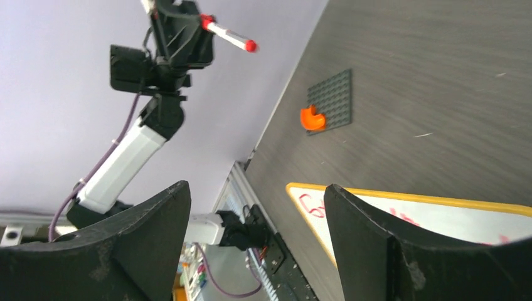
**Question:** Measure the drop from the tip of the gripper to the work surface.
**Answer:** 362 millimeters

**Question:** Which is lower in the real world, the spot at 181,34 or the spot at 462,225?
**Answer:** The spot at 462,225

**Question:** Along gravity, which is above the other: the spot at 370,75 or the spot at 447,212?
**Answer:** The spot at 447,212

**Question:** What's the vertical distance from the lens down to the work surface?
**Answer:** 443 millimeters

